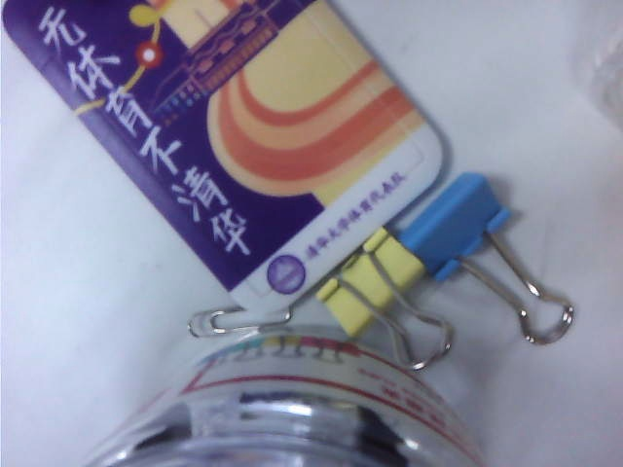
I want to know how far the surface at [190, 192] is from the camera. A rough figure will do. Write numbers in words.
Twelve centimetres.

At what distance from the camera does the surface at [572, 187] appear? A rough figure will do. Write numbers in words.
Twelve centimetres.

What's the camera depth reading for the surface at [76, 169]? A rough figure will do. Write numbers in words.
Twelve centimetres.

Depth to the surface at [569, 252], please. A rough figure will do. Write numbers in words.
Twelve centimetres.

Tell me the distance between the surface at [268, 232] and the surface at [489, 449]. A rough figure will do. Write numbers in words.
Nine centimetres.

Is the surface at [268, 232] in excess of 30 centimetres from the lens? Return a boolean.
False

